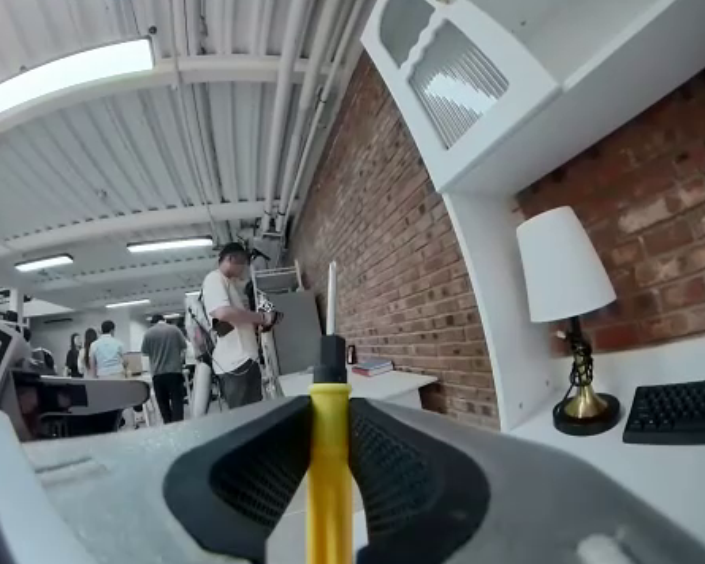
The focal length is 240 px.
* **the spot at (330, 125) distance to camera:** 1.71 m.
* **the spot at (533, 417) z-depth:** 0.40 m.
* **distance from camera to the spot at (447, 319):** 0.93 m.
